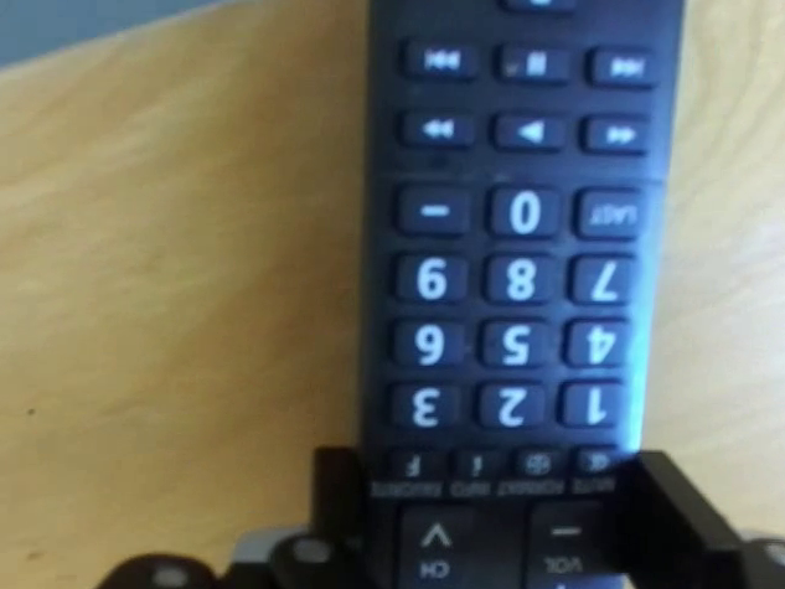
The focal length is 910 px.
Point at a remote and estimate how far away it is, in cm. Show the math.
Pixel: (521, 42)
Endpoints: (364, 326), (647, 336)
Apparent size = sqrt((647 - 364)^2 + (336 - 326)^2) = 283 px
True size: about 4.7 cm
Distance = focal length * true size / apparent size = 910 * 4.7 / 283 = 15.1 cm
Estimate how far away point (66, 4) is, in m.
0.381
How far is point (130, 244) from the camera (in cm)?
17.3
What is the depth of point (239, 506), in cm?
18.5
